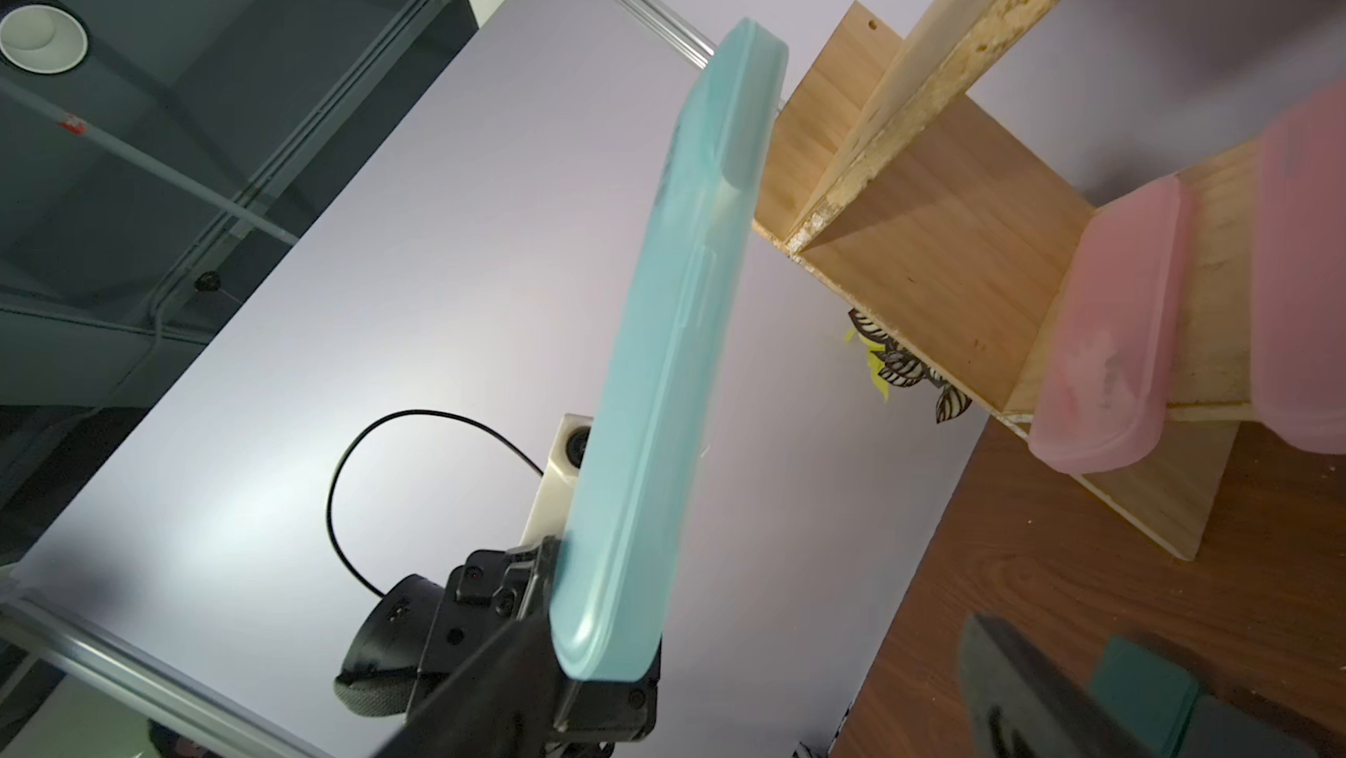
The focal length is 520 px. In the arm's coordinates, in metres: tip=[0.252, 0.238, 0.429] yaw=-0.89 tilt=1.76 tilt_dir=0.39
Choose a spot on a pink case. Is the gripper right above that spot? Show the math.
Pink case: pixel (1103, 395)
Spot straight below the gripper: below the image
Offset right in the image ≈ 0.119 m
Offset up in the image ≈ 0.210 m
Image right, in the arm's axes = (cos(yaw), sin(yaw)) = (cos(-0.89), sin(-0.89)) = (0.629, -0.777)
Image up, in the arm's axes = (-sin(yaw), cos(yaw)) = (0.777, 0.629)
Move = offset right * image right + offset up * image up = 0.119 * (0.629, -0.777) + 0.210 * (0.777, 0.629) = (0.238, 0.040) m
New position = tip + move = (0.252, 0.238) + (0.238, 0.040) = (0.490, 0.278) m
Distance to move = sqrt(0.238^2 + 0.040^2) = 0.241 m
Lined up (within 0.02 m)? 0.241 >= 0.02, so no
